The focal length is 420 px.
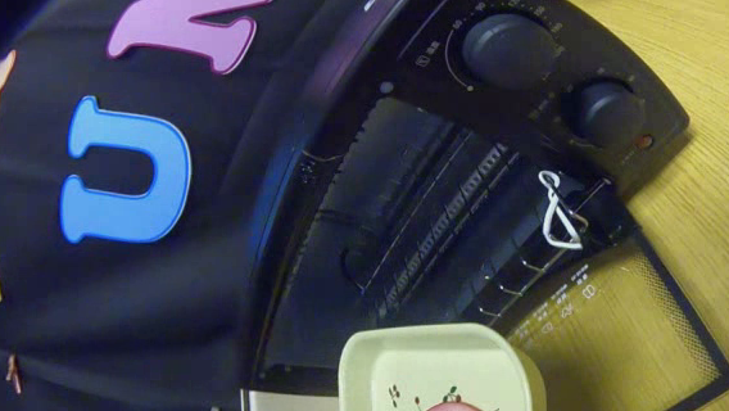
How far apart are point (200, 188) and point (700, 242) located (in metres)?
0.802

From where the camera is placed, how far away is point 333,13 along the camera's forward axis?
0.637m

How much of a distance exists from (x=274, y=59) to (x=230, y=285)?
55.7 centimetres

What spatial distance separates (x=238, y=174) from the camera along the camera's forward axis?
2.588 feet

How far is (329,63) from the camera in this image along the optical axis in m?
0.193

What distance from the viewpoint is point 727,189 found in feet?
0.566

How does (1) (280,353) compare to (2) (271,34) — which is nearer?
(1) (280,353)

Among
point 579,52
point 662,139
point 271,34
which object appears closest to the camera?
point 579,52

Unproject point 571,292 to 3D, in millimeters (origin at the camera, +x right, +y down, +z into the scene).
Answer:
(140, 66, 255)

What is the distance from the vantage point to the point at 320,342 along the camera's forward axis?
342 mm

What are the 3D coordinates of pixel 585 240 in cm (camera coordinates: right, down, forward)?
(11.7, 1.9, 20.1)

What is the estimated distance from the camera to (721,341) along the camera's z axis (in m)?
0.147

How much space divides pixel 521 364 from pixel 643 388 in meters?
0.129

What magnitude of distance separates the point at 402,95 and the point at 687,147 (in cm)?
18.3

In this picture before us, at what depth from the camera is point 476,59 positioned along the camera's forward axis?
0.490 ft

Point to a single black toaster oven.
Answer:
(417,197)

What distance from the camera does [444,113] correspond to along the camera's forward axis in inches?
6.85

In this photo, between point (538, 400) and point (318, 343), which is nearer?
point (538, 400)
